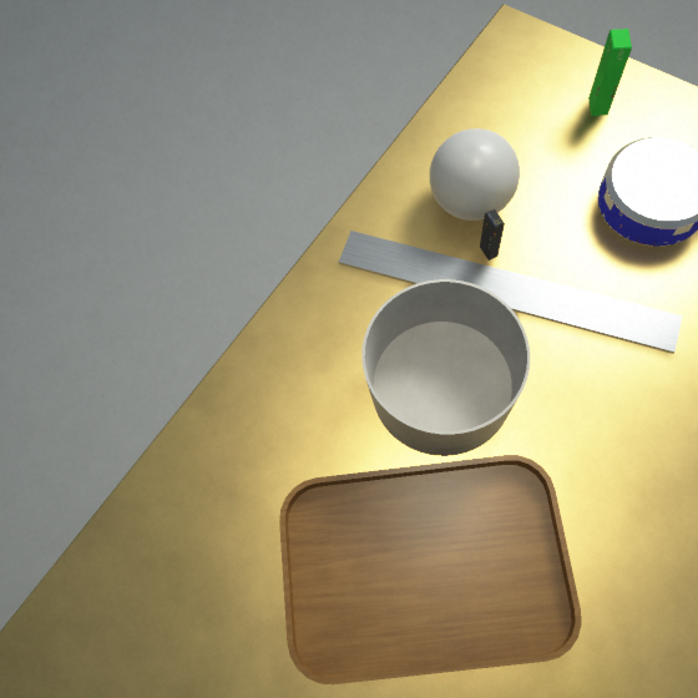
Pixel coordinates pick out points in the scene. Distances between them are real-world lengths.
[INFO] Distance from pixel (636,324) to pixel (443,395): 15.8 cm
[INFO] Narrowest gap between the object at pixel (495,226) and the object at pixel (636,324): 0.6 cm
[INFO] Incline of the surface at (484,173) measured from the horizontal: 35°
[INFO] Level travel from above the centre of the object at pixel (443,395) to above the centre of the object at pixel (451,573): 13.2 cm
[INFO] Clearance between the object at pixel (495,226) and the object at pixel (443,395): 6.0 cm
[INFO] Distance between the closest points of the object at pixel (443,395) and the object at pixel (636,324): 2.5 cm
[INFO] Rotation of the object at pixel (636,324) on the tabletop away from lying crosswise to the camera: 19°
